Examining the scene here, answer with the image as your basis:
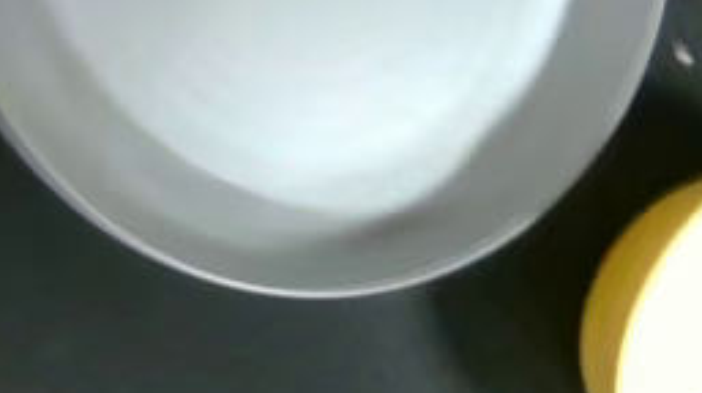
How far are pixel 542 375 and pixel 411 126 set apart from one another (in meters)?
0.090

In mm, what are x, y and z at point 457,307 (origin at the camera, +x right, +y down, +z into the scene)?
(32, 34, 269)

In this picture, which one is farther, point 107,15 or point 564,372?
point 564,372

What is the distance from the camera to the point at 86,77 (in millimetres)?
235

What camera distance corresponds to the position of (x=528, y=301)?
274 millimetres

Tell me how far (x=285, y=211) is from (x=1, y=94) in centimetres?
8.1

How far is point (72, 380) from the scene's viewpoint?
0.247 m

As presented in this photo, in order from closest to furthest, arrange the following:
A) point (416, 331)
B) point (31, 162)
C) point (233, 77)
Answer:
point (31, 162), point (233, 77), point (416, 331)

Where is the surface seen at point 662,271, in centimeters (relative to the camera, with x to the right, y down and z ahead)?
(8.1, 2.0, 23.0)

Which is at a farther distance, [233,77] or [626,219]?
[626,219]

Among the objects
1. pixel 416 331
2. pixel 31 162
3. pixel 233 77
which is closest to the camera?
pixel 31 162

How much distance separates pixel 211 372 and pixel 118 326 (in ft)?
0.098

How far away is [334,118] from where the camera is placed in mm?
253

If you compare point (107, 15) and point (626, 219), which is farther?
point (626, 219)

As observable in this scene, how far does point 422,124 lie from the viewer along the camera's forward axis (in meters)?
0.259

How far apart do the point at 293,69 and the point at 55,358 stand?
0.105m

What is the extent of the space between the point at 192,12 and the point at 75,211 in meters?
0.063

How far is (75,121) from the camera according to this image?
0.230 m

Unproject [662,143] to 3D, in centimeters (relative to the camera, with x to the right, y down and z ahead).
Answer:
(9.6, -1.6, 27.7)

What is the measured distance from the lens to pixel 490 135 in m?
0.263

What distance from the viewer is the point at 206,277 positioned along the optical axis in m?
0.231

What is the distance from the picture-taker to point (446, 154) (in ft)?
0.858
